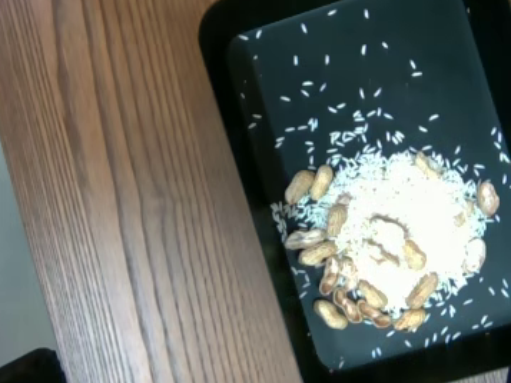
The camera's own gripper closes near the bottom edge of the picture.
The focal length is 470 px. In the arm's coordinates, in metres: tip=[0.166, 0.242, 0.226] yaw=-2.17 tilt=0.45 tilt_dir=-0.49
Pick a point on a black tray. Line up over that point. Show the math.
Black tray: pixel (443, 19)
Spot straight below the gripper: (301, 256)
Error right in the image ≈ 0.095 m
Error up in the image ≈ 0.164 m
Image right, in the arm's axes = (cos(yaw), sin(yaw)) = (cos(-2.17), sin(-2.17)) = (-0.564, -0.826)
Image up, in the arm's axes = (-sin(yaw), cos(yaw)) = (0.826, -0.564)
Move = error right × image right + error up × image up = 0.095 × (-0.564, -0.826) + 0.164 × (0.826, -0.564) = (0.082, -0.171) m
Goal = tip + move = (0.166, 0.242) + (0.082, -0.171) = (0.248, 0.071) m
Distance to move = √(0.082² + (-0.171)²) = 0.190 m
Lined up before the move (within 0.02 m)? 0.190 ≥ 0.02, so no
